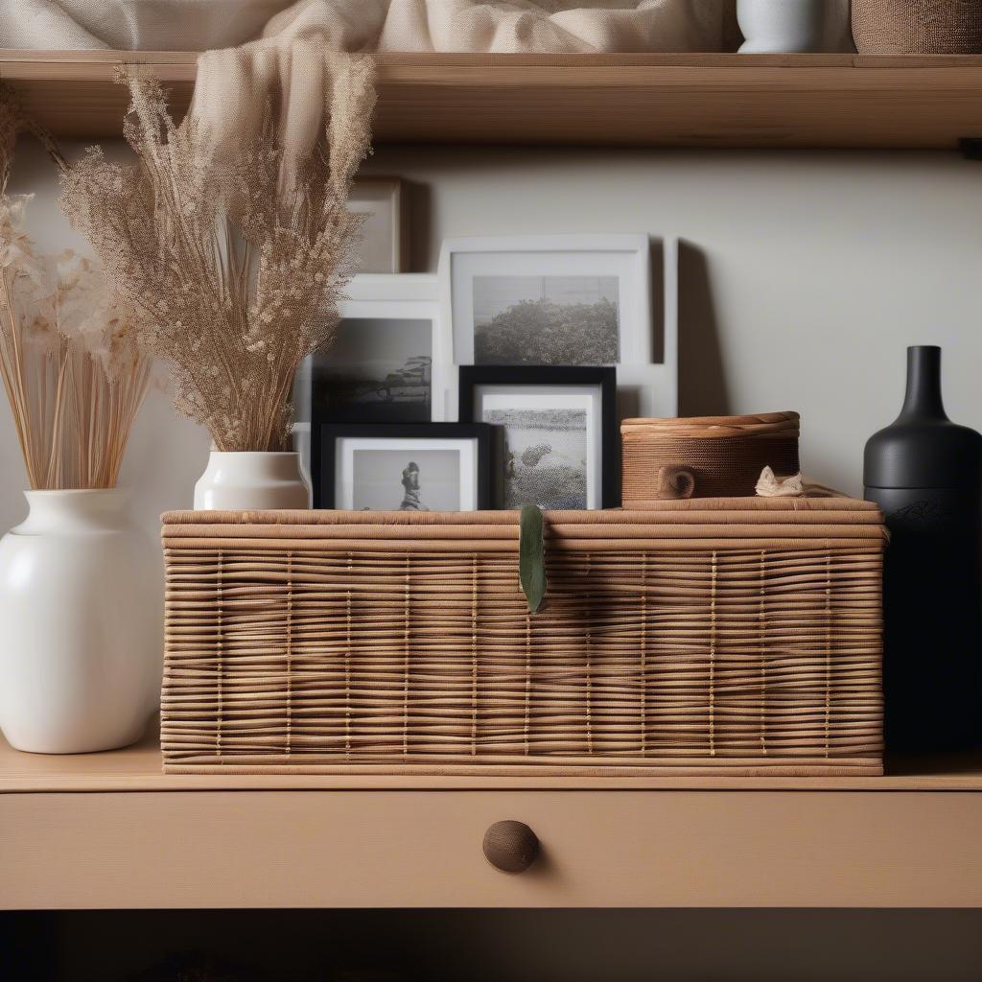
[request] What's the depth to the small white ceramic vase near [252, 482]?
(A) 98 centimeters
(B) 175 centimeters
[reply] A
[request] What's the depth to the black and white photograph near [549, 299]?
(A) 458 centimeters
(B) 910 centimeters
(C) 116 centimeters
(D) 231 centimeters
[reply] C
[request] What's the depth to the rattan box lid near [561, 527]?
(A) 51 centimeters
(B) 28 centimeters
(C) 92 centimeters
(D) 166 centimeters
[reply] C
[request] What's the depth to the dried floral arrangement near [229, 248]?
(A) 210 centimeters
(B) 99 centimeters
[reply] B
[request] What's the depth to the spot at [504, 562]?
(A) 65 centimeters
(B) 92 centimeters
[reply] B
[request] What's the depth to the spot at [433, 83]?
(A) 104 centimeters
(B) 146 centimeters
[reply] A
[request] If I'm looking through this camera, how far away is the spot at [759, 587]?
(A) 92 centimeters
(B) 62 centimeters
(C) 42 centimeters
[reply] A
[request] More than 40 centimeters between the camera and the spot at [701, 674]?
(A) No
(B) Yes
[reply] B
